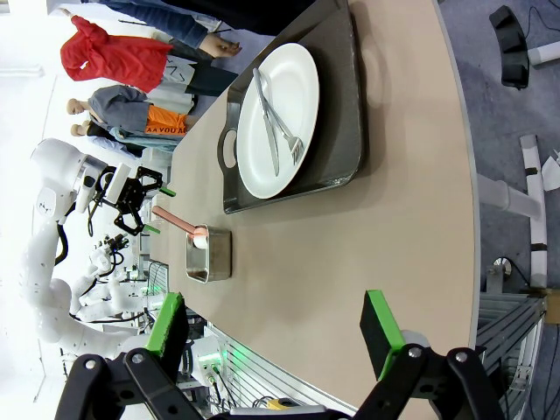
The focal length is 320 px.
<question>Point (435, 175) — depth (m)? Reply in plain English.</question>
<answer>The camera sees point (435, 175) at a depth of 0.271 m.</answer>
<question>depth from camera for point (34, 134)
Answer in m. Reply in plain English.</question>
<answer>From the lens, point (34, 134) is about 3.702 m away.</answer>
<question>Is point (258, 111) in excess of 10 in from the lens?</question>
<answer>Yep</answer>
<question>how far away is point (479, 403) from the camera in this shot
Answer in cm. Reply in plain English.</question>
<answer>The distance between the lens and point (479, 403) is 7.4 cm.</answer>
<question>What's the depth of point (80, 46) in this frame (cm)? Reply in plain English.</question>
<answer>Point (80, 46) sits 156.8 cm from the camera.</answer>
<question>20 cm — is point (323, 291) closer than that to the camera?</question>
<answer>Nope</answer>
